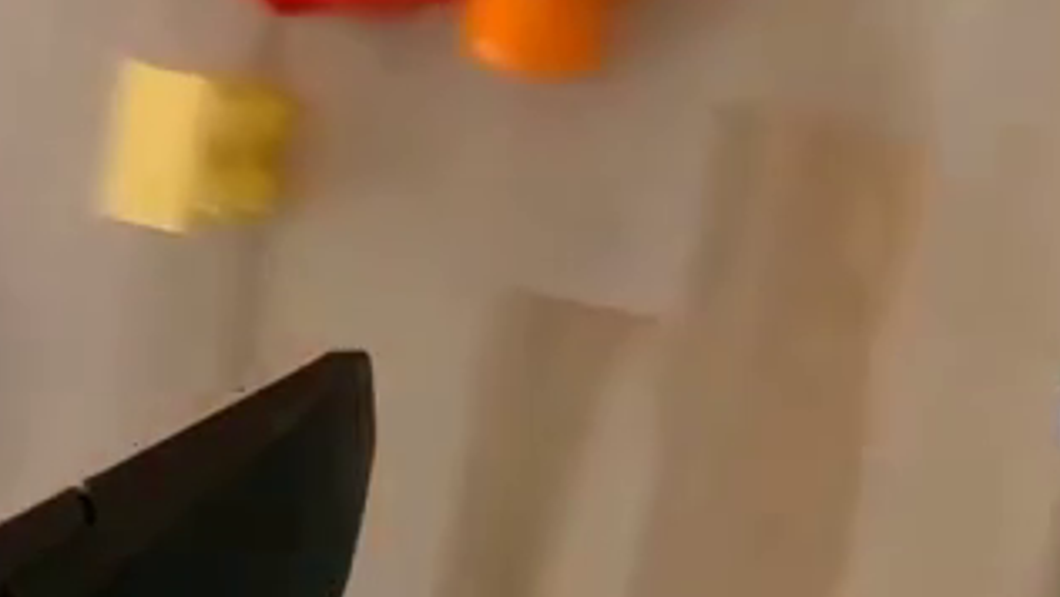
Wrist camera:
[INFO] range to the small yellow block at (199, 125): 21.8 centimetres
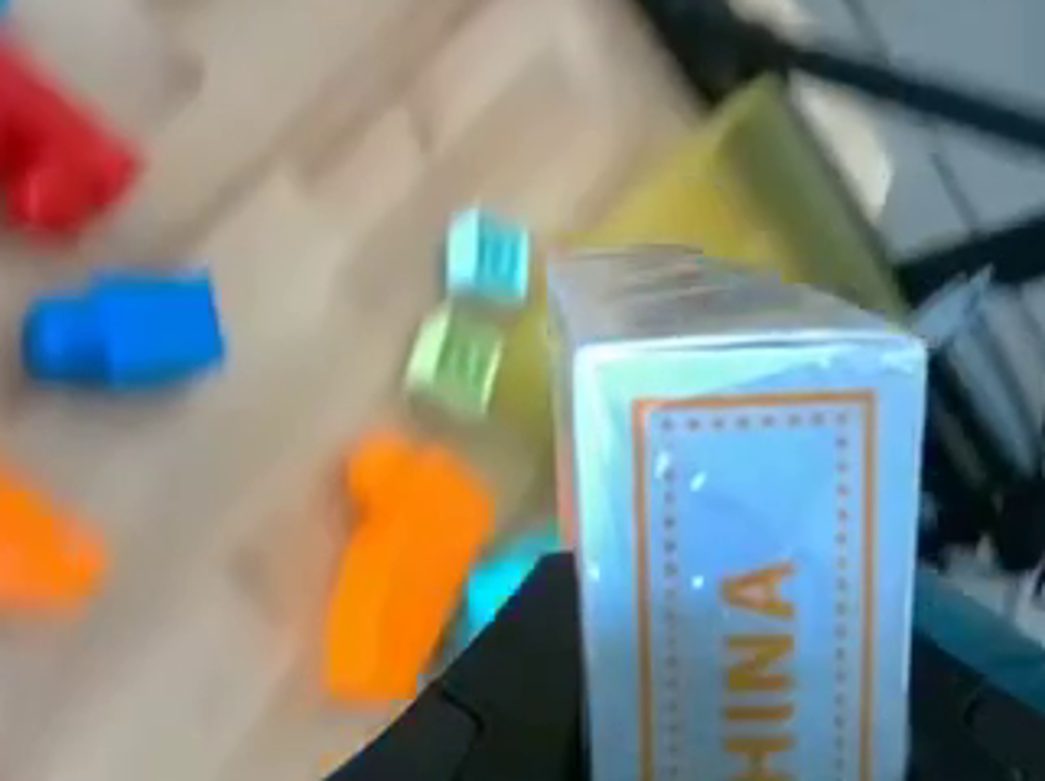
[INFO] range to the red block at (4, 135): 33.4 centimetres
